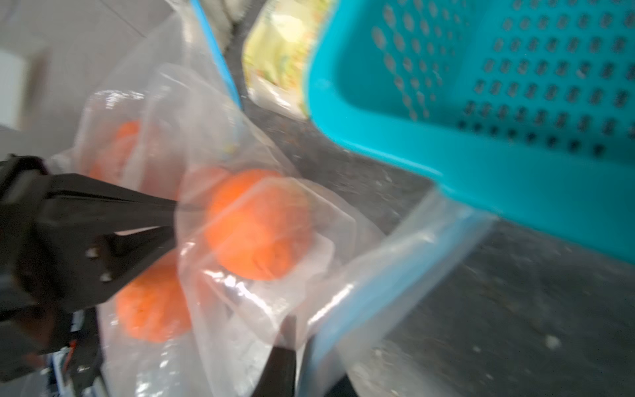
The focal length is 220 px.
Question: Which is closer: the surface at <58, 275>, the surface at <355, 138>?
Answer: the surface at <355, 138>

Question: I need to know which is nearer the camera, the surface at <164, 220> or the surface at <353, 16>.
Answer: the surface at <353, 16>

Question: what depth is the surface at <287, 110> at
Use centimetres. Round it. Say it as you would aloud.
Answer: twenty-two centimetres

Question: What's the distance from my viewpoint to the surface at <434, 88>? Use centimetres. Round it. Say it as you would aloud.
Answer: fourteen centimetres

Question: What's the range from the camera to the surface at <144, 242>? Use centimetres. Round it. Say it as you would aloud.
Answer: fifteen centimetres

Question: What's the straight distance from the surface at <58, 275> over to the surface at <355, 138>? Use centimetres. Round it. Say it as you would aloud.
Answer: seventeen centimetres

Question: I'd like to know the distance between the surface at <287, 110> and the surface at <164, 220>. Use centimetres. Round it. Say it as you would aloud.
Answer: fourteen centimetres

